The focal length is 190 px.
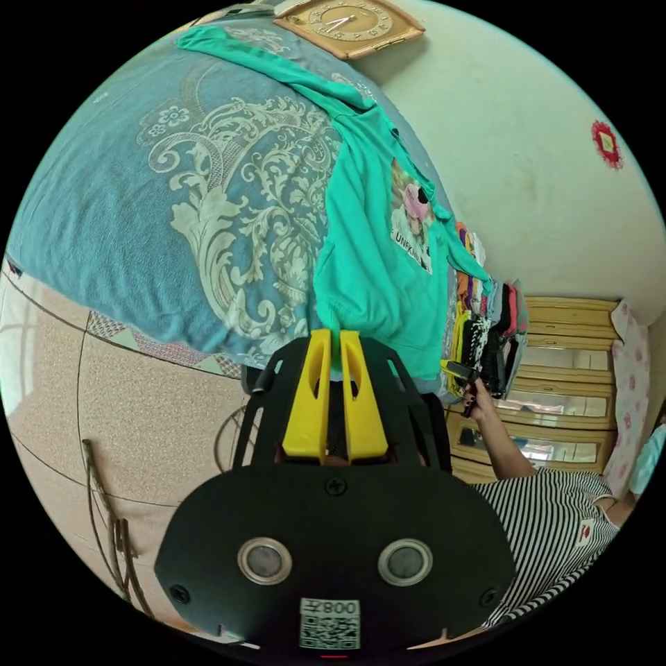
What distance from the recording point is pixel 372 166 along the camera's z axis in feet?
1.11

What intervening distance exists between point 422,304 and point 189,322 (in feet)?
1.74

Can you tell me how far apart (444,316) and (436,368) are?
0.664ft

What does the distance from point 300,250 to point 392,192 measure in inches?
14.24

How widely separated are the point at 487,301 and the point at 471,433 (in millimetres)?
1249

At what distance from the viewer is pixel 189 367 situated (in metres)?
0.64

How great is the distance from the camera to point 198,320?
6.54 inches

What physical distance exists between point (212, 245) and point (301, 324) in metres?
0.14

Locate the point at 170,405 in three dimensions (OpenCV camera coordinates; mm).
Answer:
(-659, 268, 576)

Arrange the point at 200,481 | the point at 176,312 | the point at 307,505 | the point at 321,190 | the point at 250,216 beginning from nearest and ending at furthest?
the point at 307,505 → the point at 176,312 → the point at 250,216 → the point at 321,190 → the point at 200,481

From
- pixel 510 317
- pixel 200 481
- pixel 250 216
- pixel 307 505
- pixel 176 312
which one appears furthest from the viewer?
pixel 510 317

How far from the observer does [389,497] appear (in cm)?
4.3

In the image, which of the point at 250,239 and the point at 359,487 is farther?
the point at 250,239

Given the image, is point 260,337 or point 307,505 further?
point 260,337

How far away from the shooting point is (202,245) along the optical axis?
0.15m

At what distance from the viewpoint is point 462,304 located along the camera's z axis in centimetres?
99.6

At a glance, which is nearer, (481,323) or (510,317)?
(481,323)

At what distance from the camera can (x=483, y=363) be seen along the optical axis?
1114 mm

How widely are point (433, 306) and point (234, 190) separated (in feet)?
1.95

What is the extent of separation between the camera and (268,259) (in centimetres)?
20.9

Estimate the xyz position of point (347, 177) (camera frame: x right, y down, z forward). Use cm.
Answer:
(2.0, -28.5, 27.8)

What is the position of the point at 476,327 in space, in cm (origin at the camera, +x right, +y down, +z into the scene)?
(71.3, -5.1, 84.4)

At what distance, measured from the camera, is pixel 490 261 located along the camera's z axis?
130.0 centimetres
